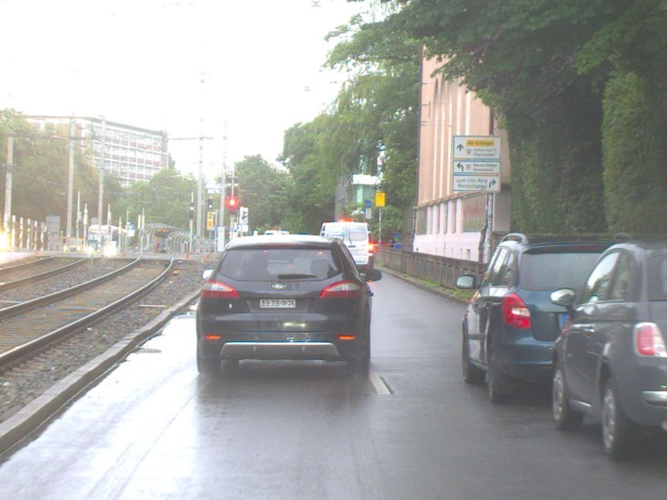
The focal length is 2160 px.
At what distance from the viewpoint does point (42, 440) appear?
15660 mm

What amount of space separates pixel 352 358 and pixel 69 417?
5.18 m

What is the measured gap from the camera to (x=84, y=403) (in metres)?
18.8

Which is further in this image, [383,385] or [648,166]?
[648,166]

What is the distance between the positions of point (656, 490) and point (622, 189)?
122ft

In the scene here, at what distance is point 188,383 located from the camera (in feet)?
69.9

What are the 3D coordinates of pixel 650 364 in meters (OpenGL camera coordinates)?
(2.07, -0.74, -14.18)

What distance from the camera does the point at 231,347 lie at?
21.5 meters

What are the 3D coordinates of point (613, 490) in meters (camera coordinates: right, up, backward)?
(1.65, -1.41, -12.79)

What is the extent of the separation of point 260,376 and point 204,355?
0.61 meters

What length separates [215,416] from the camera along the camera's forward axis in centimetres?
1764

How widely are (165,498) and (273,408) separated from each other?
5535 mm

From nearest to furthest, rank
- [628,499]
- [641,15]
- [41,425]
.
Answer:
[628,499] → [41,425] → [641,15]

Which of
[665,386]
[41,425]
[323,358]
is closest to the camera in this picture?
[665,386]

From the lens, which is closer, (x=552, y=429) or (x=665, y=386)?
(x=665, y=386)

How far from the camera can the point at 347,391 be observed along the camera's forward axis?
21320 millimetres

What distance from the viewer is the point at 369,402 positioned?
21520 mm

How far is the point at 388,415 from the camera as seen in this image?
58.0ft

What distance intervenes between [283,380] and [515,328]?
10.3 ft

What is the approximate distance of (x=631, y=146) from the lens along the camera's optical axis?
4284 centimetres

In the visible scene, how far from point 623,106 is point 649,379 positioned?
37195 mm

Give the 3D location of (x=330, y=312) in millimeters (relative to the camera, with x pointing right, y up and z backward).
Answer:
(-35, -624, -21505)

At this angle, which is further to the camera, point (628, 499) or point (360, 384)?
point (360, 384)
